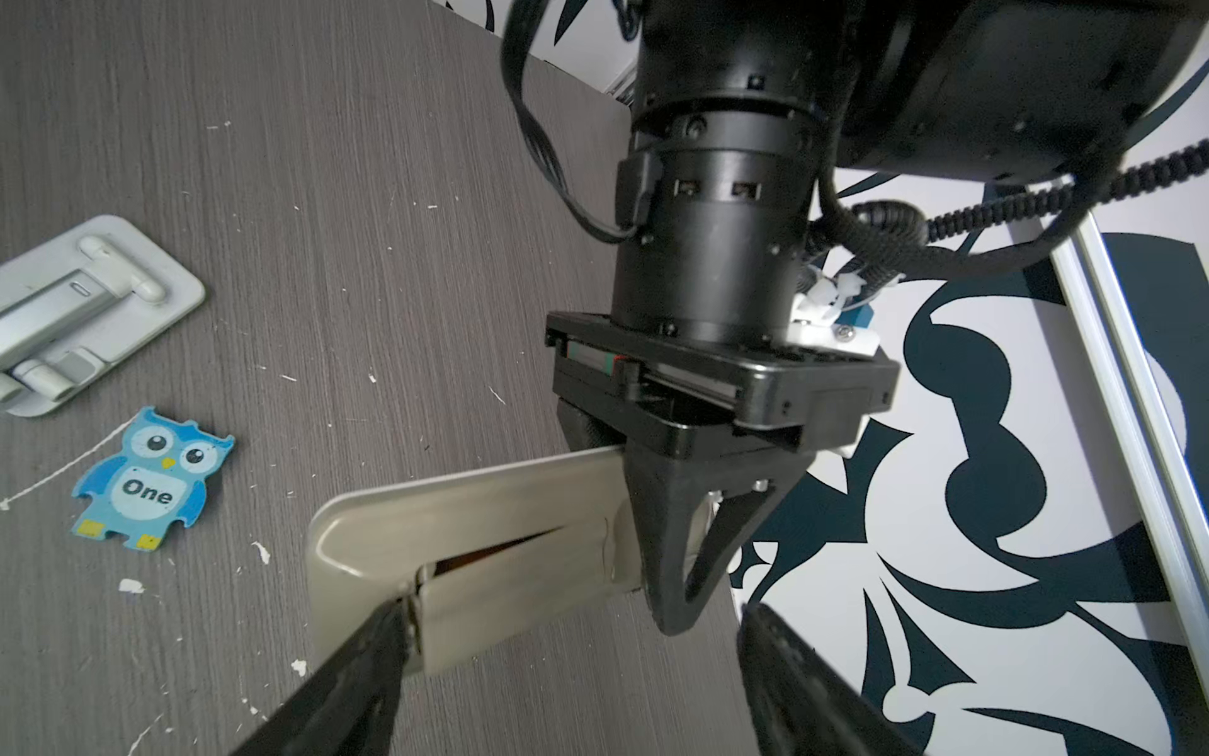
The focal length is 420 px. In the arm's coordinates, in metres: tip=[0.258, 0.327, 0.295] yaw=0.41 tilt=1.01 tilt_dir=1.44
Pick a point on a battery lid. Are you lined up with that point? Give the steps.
Battery lid: at (523, 589)
Spot straight below the gripper: (504, 610)
Offset right in the image ≈ 0.005 m
Offset up in the image ≈ 0.004 m
Image right, in the arm's axes = (cos(yaw), sin(yaw)) = (cos(0.41), sin(0.41)) = (0.917, 0.399)
Image up, in the arm's axes = (-sin(yaw), cos(yaw)) = (-0.399, 0.917)
Move = offset right × image right + offset up × image up = 0.005 × (0.917, 0.399) + 0.004 × (-0.399, 0.917) = (0.003, 0.006) m
New position = tip + move = (0.258, 0.327) + (0.003, 0.006) = (0.261, 0.333) m
Distance to move = √(0.003² + 0.006²) = 0.007 m
Lined up (within 0.02 m)? 0.007 < 0.02, so yes
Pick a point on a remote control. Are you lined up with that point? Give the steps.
Remote control: at (471, 523)
Spot straight below the gripper: (504, 610)
Offset right in the image ≈ -0.014 m
Offset up in the image ≈ 0.020 m
Image right, in the arm's axes = (cos(yaw), sin(yaw)) = (cos(0.41), sin(0.41)) = (0.917, 0.399)
Image up, in the arm's axes = (-sin(yaw), cos(yaw)) = (-0.399, 0.917)
Move = offset right × image right + offset up × image up = -0.014 × (0.917, 0.399) + 0.020 × (-0.399, 0.917) = (-0.021, 0.013) m
New position = tip + move = (0.258, 0.327) + (-0.021, 0.013) = (0.237, 0.340) m
Distance to move = √((-0.021)² + 0.013²) = 0.025 m
Lined up (within 0.02 m)? 0.025 ≥ 0.02, so no
